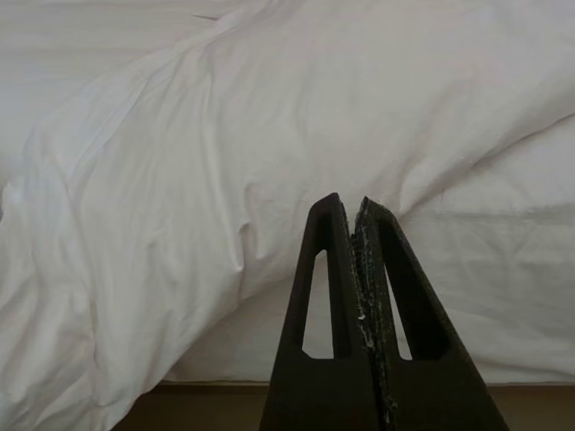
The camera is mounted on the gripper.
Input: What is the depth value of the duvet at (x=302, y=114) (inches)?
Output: Approx. 15.6 inches.
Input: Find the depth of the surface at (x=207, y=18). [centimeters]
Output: Approx. 71.8 centimeters.
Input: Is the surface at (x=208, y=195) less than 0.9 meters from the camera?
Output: Yes.
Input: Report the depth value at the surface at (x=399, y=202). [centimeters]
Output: Approx. 39.3 centimeters.
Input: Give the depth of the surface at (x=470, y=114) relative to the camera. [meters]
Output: Approx. 0.396 meters.
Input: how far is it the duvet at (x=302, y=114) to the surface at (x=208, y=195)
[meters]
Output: Approx. 0.101 meters.
